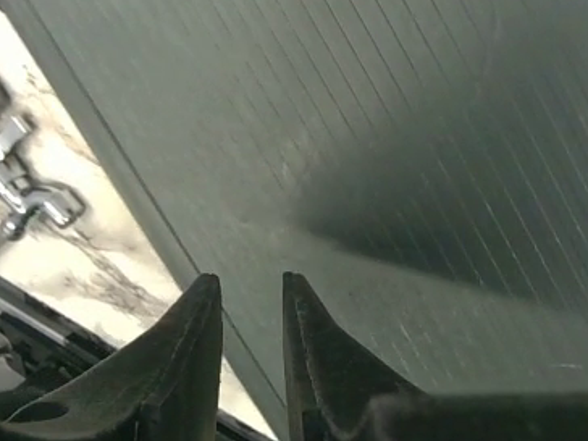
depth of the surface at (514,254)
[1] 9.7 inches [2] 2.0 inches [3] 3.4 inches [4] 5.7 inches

4

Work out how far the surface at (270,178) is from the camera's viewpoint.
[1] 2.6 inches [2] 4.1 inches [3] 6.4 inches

3

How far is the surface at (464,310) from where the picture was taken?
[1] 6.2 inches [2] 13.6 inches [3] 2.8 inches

1

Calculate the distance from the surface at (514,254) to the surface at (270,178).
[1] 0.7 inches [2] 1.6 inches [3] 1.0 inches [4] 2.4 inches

4

